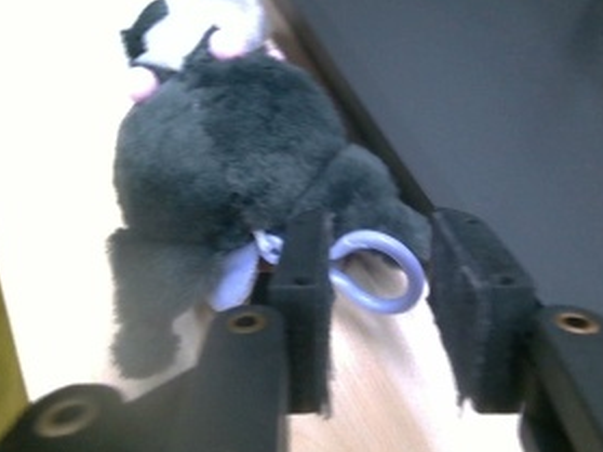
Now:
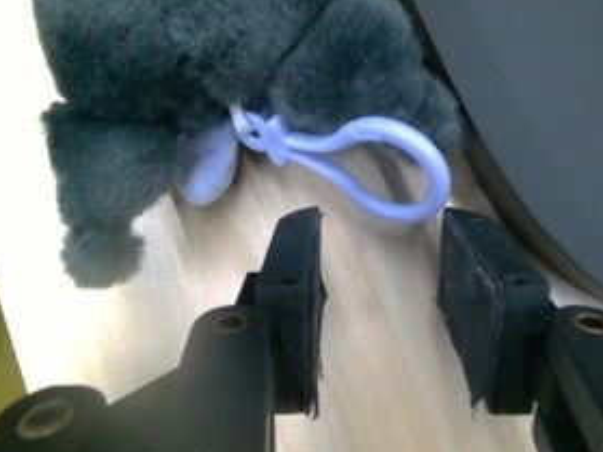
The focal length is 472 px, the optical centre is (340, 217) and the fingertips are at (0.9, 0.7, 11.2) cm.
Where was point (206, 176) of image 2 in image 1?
[231, 287]
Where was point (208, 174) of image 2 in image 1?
[233, 285]
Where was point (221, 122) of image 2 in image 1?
[248, 244]
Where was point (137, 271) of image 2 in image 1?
[172, 365]
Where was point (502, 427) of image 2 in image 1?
out of view
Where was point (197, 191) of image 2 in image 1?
[223, 299]
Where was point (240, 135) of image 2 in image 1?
[263, 252]
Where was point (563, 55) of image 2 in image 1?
[494, 180]
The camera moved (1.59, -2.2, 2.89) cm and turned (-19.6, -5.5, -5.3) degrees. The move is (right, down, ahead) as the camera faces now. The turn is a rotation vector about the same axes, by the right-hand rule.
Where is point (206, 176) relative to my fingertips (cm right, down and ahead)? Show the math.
In image 1: (231, 287)
Lens distortion: small
With the camera's turn undone = (231, 287) rotated by (19.6, 5.5, 5.3) degrees = (279, 116)
Parallax in x = 279 - 206 = 73 px
Pixels from centre = 279 - 340 = -61 px
Depth = (focal length * move right - pixels from centre * move ahead) / parallax = (472 * 1.59 - (-61) * 2.89) / 73 = (750.48 - (-176.29)) / 73 = 926.77 / 73 = 12.7 cm
Right of the camera = (x - centre x) * depth / focal length = (206 - 340) * 12.7 / 472 = -3.6 cm
Down from the camera = (y - centre y) * depth / focal length = (176 - 217) * 12.7 / 472 = -1.1 cm
From the fingertips = (right, down, depth) - fingertips = (-3.6, -1.1, 12.7) - (0.9, 0.7, 11.2) = (-4.5, -1.8, 1.5) cm
Would the fingertips close on that exact spot? no
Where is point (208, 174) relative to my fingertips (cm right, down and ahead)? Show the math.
In image 1: (233, 285)
Lens distortion: small
With the camera's turn undone = (233, 285) rotated by (19.6, 5.5, 5.3) degrees = (281, 114)
Parallax in x = 281 - 208 = 73 px
Pixels from centre = 281 - 340 = -59 px
Depth = (focal length * move right - pixels from centre * move ahead) / parallax = (472 * 1.59 - (-59) * 2.89) / 73 = (750.48 - (-170.51)) / 73 = 920.99 / 73 = 12.6 cm
Right of the camera = (x - centre x) * depth / focal length = (208 - 340) * 12.6 / 472 = -3.5 cm
Down from the camera = (y - centre y) * depth / focal length = (174 - 217) * 12.6 / 472 = -1.1 cm
From the fingertips = (right, down, depth) - fingertips = (-3.5, -1.1, 12.6) - (0.9, 0.7, 11.2) = (-4.4, -1.8, 1.4) cm
Would the fingertips close on that exact spot? no
